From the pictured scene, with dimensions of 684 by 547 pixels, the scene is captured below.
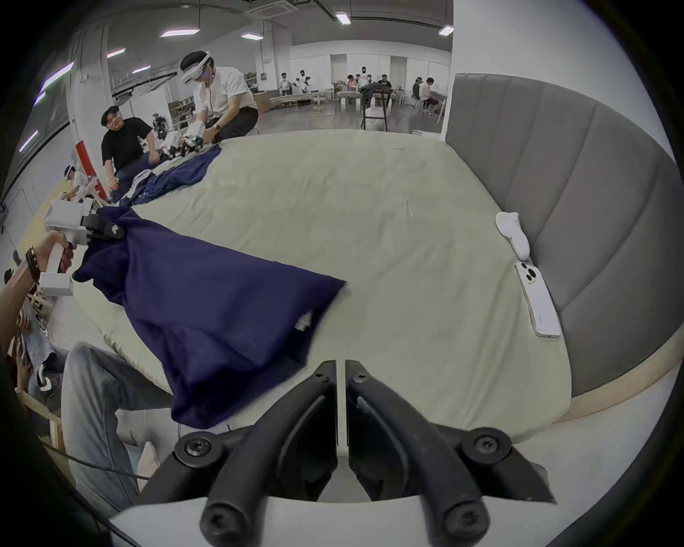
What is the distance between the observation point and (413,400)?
0.624ft

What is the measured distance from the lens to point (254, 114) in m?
1.11

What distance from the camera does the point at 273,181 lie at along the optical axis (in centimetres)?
49.3

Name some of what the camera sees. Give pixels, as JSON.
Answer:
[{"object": "shirt", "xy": [207, 315]}]

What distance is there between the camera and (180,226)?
1.319ft

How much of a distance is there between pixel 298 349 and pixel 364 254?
0.576ft

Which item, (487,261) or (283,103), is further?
(283,103)

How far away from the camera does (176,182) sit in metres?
0.55

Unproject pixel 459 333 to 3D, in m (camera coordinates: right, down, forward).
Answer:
(0.156, 0.079, 0.235)

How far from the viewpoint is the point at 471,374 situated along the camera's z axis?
0.653ft

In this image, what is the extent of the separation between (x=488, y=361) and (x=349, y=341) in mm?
191

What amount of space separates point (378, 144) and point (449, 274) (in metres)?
0.65

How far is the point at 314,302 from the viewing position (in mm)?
262

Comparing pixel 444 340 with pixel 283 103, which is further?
pixel 283 103

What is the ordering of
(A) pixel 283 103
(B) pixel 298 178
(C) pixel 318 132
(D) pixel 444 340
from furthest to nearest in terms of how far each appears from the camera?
1. (A) pixel 283 103
2. (C) pixel 318 132
3. (B) pixel 298 178
4. (D) pixel 444 340

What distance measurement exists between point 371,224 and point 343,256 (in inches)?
3.80

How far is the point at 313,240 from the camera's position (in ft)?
1.13

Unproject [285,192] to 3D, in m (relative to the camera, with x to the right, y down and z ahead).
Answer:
(-0.135, -0.197, 0.451)
